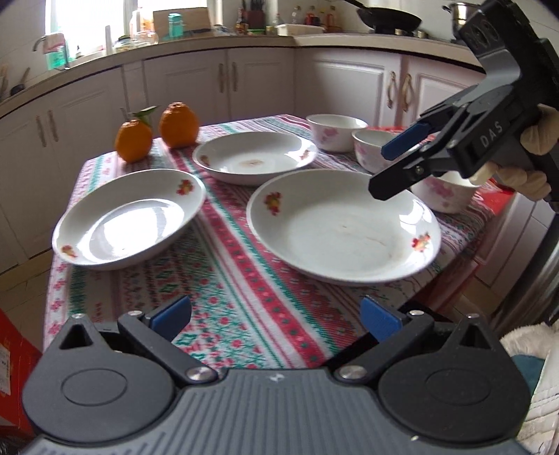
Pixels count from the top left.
Q: In this photo, does pixel column 90, row 182 lie less than 9 in from the point the shot was taken from?
A: No.
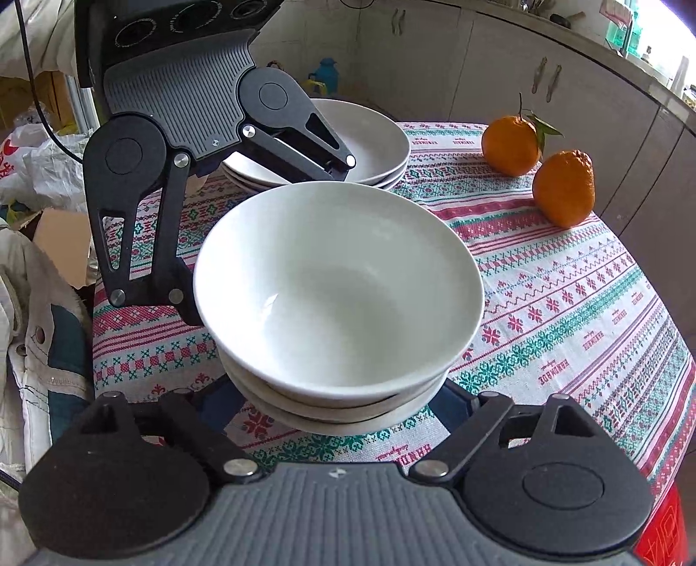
Q: In this photo, does pixel column 212, row 434 lie less than 1 in from the point the shot was taken from?
A: No.
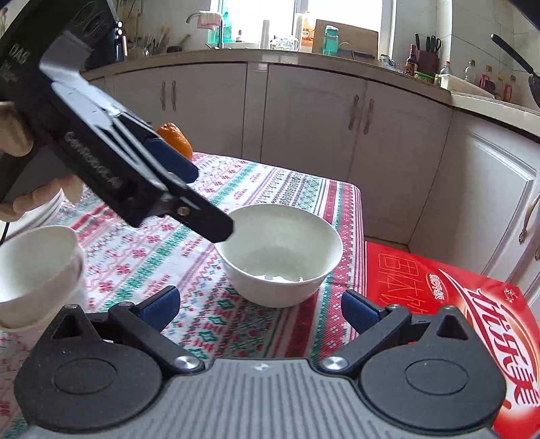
Q: In this photo, does pixel column 251, row 101 lie less than 30 in from the point the shot was taken from?
A: No.
